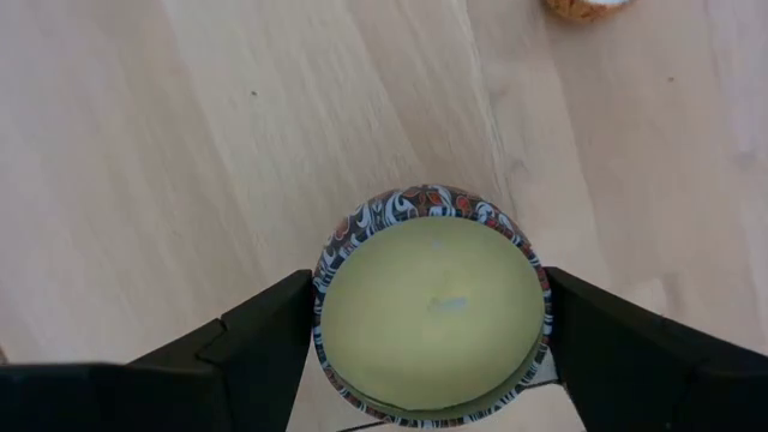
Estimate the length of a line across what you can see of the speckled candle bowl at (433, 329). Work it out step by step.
True span ≈ 5.5 cm
Opposite edges: (315, 306), (550, 306)
Span in pixels = 550 − 315 = 235 px
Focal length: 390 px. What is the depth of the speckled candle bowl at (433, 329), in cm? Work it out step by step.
Depth = focal length × true span ÷ span in pixels = 390 × 5.5 ÷ 235 = 9.1 cm
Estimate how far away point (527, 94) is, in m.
0.256
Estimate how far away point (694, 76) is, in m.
0.248
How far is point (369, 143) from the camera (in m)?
0.122
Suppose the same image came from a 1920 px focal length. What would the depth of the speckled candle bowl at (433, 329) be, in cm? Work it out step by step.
Depth = focal length × true span ÷ span in pixels = 1920 × 5.5 ÷ 235 = 44.9 cm
